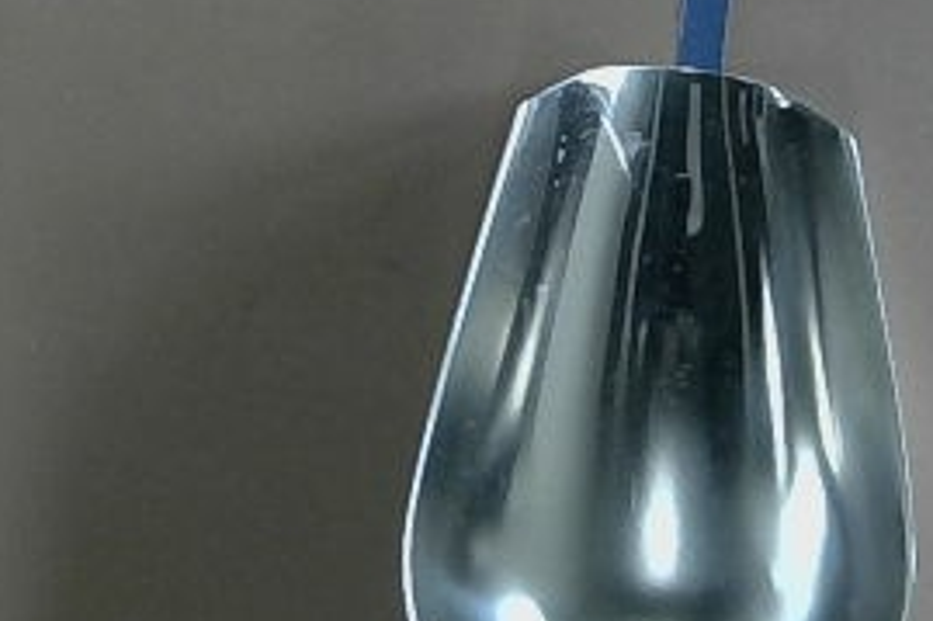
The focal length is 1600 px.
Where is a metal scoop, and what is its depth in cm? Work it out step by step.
Position in the image: (657, 511)
Opposite edges: (407, 520), (906, 520)
Span in pixels = 906 - 407 = 499 px
Real span ≈ 9.8 cm
Depth = focal length * real span / span in pixels = 1600 * 9.8 / 499 = 31.4 cm
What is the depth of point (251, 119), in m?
0.354
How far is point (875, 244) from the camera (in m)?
0.347
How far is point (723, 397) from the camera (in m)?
0.323
